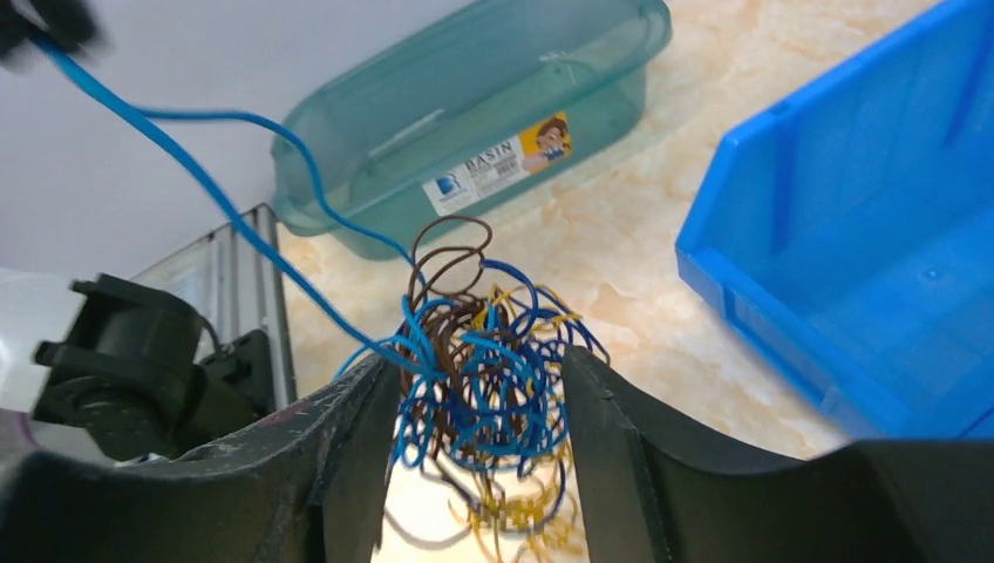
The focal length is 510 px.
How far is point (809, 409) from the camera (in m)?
0.267
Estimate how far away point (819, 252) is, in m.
0.317
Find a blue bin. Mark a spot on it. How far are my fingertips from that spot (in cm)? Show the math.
Where the fingertips would meet: pixel (483, 355), depth ≈ 14.9 cm
Blue bin: pixel (837, 239), depth ≈ 31.8 cm
Ahead = object depth - fingertip depth = 31.8 - 14.9 = 16.9 cm
Right of the fingertips ≈ 21.9 cm
Down from the fingertips ≈ -4.9 cm
Straight-line distance = sqrt(ahead^2 + right^2 + down^2) = sqrt(16.9^2 + 21.9^2 + (-4.9)^2) = 28.1 cm
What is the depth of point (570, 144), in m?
0.421
